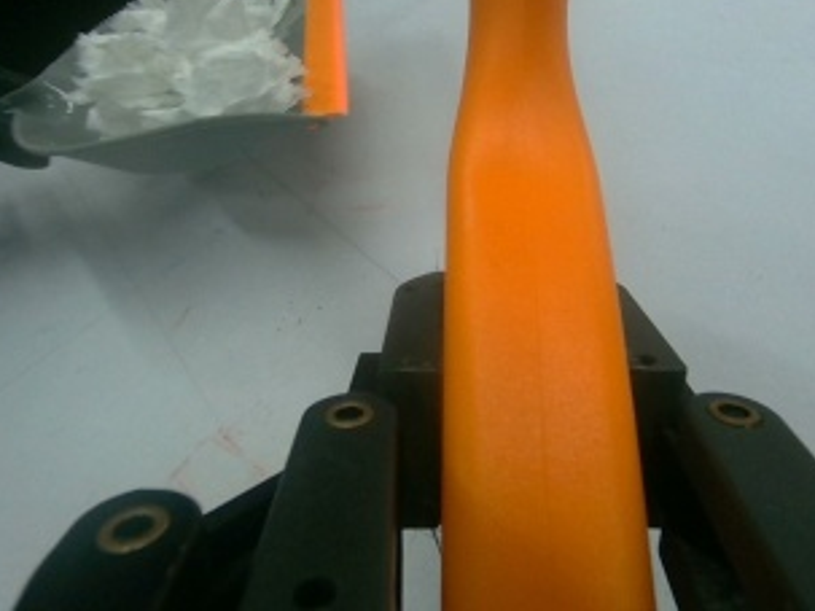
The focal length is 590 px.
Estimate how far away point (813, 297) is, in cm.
20.0
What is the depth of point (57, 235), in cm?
34.5
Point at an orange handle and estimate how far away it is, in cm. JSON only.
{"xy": [544, 493], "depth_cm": 6.7}
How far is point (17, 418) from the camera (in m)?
0.26
